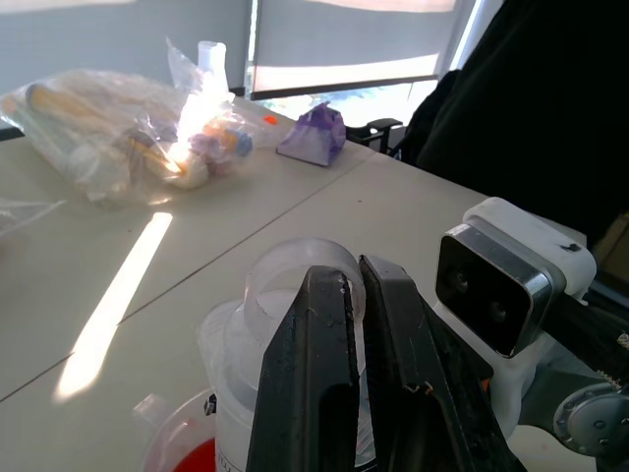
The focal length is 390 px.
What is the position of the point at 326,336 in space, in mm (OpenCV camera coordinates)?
(2, 17, 67)

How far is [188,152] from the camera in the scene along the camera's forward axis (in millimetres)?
514

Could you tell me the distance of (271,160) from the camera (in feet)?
2.176

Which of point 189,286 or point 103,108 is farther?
point 103,108

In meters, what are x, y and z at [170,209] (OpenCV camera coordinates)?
(-0.186, -0.036, 0.496)

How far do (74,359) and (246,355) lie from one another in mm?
280

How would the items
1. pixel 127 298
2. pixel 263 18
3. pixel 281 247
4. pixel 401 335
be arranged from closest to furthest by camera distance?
pixel 401 335, pixel 281 247, pixel 127 298, pixel 263 18

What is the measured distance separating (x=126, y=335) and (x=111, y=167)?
0.232 m

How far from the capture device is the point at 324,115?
67.1 centimetres

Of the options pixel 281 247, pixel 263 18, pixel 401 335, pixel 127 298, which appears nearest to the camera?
pixel 401 335

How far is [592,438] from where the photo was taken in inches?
8.42

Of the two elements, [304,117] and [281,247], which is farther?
[304,117]

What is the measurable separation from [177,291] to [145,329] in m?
0.053

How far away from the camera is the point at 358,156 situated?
2.429 ft

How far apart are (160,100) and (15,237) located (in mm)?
268

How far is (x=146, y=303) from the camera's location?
37.1 centimetres

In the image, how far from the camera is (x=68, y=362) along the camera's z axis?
1.013ft

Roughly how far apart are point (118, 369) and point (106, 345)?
0.092 ft

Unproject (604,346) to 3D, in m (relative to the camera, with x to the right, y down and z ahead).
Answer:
(0.092, 0.034, 0.121)

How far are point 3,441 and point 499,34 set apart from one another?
2.864 ft

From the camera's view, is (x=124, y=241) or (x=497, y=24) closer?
(x=124, y=241)

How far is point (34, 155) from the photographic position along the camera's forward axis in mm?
544

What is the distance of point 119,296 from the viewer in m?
0.372
